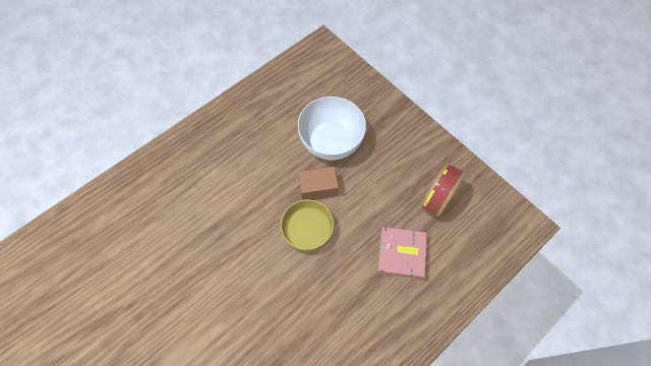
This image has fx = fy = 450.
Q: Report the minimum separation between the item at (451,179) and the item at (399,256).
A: 3 cm.
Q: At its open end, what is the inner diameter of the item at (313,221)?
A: 8 cm.
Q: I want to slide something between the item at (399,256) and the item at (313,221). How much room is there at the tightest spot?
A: 8 cm.
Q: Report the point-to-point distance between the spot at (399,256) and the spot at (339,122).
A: 27 cm.
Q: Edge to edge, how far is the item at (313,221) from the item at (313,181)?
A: 1 cm.
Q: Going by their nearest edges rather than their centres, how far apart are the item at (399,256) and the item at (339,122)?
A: 13 cm.
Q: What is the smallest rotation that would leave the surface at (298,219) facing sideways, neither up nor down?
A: 90°.
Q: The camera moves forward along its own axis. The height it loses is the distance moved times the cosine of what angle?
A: 25°.
